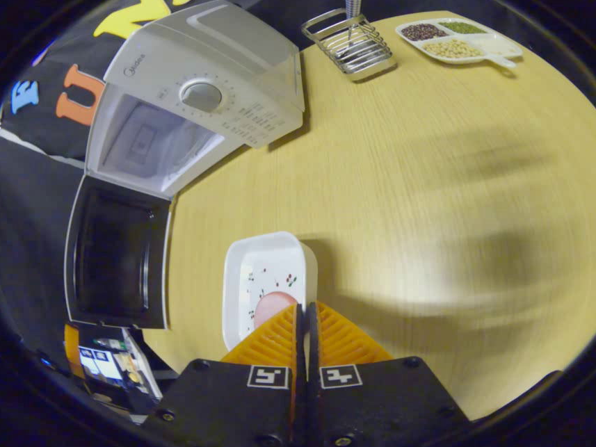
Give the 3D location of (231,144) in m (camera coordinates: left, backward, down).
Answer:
(0.099, -0.304, -0.134)

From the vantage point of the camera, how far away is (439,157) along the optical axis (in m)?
0.150

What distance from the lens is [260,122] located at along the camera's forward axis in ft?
0.739

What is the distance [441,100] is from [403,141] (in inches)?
2.80

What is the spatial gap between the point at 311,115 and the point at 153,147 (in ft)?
1.168

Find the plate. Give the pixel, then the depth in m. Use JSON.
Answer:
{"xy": [266, 268], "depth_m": 0.213}

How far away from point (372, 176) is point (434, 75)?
0.530 ft

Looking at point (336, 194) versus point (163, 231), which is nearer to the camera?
point (336, 194)

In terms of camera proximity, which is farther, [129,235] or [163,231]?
[163,231]

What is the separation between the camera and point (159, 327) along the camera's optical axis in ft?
1.205

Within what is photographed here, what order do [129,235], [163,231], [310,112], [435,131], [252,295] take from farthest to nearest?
[163,231] → [129,235] → [310,112] → [252,295] → [435,131]

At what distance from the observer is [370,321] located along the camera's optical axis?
156 mm

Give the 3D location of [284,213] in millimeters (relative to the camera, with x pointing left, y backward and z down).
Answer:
(14, -243, -13)

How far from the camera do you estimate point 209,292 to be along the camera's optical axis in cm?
30.3

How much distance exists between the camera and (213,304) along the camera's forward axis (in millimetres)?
290

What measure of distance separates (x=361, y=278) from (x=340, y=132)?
17.1cm

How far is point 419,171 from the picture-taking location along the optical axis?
159mm

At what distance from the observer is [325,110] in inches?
9.54

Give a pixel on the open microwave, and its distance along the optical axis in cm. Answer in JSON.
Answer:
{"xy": [185, 116], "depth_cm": 19.9}
